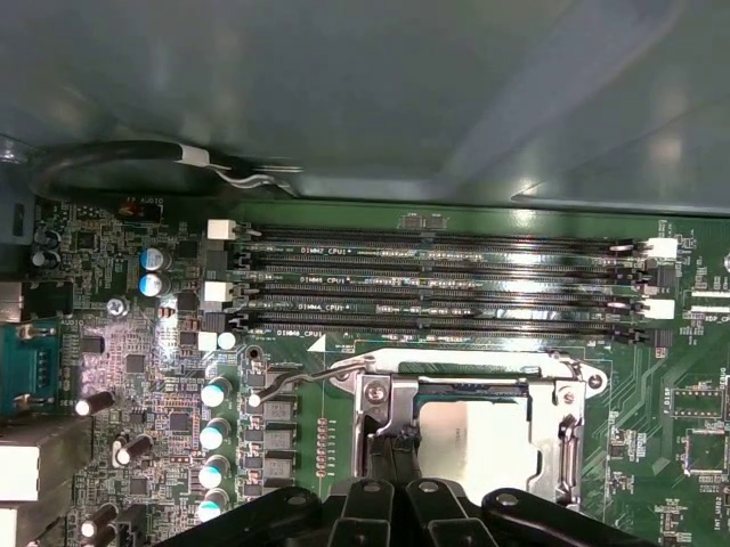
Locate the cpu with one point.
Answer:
[479, 438]

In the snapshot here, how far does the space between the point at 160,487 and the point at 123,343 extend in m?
0.055

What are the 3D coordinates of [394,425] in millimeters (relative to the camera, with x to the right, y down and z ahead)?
(11, 52, 160)

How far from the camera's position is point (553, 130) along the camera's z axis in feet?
0.294

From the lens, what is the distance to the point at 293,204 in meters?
0.164

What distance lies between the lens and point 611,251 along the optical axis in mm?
165

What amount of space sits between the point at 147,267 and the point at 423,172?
0.325 feet

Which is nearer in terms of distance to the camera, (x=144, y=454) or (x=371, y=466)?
(x=371, y=466)

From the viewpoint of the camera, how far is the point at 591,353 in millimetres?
169

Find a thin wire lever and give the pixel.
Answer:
[274,389]

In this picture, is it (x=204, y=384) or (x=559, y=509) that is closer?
(x=559, y=509)

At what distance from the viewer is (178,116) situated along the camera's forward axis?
95 mm

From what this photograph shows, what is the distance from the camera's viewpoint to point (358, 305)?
0.543ft

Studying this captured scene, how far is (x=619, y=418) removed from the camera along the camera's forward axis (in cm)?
17.0

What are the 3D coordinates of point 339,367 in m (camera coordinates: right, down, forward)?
(-0.009, 0.032, 0.165)

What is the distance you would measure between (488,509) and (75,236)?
162 millimetres

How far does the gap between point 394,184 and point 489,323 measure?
0.062 meters

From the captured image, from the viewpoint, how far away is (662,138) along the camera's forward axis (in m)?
0.089

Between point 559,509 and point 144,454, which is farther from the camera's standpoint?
point 144,454
